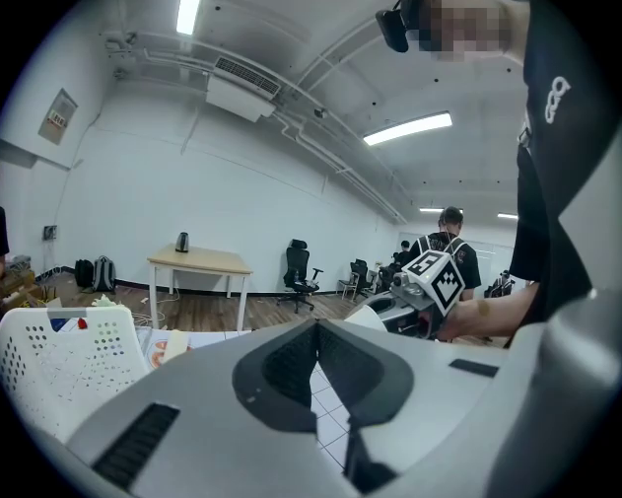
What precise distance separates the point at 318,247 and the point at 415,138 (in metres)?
3.071

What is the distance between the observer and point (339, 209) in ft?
11.309

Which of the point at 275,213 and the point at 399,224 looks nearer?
the point at 275,213

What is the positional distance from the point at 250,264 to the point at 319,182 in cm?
214.7

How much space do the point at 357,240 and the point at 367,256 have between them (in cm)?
80.2

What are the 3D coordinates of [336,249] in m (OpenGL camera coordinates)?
(0.625, -0.001, -3.593)

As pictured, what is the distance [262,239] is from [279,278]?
2.759 ft

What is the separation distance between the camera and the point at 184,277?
1834 millimetres

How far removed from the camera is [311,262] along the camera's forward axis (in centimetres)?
322.1

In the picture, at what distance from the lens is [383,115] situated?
1.940 meters

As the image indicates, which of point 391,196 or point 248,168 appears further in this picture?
point 391,196

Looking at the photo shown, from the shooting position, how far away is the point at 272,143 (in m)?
2.269

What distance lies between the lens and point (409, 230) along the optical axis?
16.057 ft

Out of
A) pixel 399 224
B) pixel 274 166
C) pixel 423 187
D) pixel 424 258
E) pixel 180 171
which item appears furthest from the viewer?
pixel 399 224

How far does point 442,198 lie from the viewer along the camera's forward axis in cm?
390.4

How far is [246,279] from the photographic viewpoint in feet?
4.960

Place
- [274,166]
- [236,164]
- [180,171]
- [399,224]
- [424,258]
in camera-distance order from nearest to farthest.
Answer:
[424,258]
[180,171]
[236,164]
[274,166]
[399,224]

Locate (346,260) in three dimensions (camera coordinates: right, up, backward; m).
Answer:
(0.942, -0.316, -3.886)

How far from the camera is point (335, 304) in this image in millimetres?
3124

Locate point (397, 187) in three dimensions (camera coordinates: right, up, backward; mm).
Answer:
(2754, 1944, -4142)

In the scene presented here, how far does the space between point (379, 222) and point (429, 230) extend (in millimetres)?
1856

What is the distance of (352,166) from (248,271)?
322.3cm
